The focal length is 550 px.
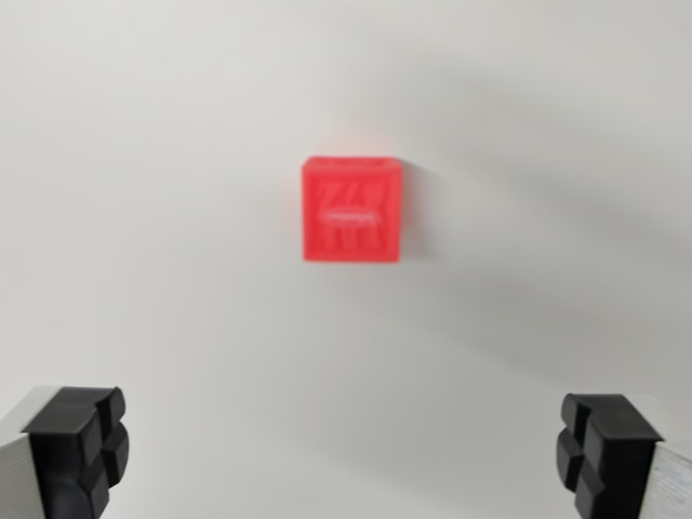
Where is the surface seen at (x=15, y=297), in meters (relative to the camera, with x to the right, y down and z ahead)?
(-0.223, 0.024, 0.363)

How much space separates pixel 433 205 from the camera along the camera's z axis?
0.346 m

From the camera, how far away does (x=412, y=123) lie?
13.09 inches

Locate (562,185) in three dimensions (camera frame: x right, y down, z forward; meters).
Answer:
(0.130, -0.047, 0.342)

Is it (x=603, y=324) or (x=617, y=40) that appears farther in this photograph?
(x=603, y=324)

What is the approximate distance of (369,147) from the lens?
1.104 feet

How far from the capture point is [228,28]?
31.8 cm

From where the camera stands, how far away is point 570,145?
0.335 meters

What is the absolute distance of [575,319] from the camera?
0.366 m

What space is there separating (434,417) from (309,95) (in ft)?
0.764

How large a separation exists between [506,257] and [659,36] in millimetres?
154

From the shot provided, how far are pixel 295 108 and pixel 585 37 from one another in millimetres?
173

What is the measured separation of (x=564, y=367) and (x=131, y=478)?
12.51 inches

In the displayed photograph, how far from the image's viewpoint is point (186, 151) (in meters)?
0.337

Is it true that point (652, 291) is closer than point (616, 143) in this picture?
No

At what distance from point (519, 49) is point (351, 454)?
29.0 centimetres

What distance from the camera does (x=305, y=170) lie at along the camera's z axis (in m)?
0.290

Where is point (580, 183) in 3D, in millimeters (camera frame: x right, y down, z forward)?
(140, -48, 342)

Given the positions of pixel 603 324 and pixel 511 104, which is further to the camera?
pixel 603 324

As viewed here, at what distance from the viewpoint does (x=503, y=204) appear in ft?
1.134

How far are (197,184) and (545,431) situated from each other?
11.47 inches
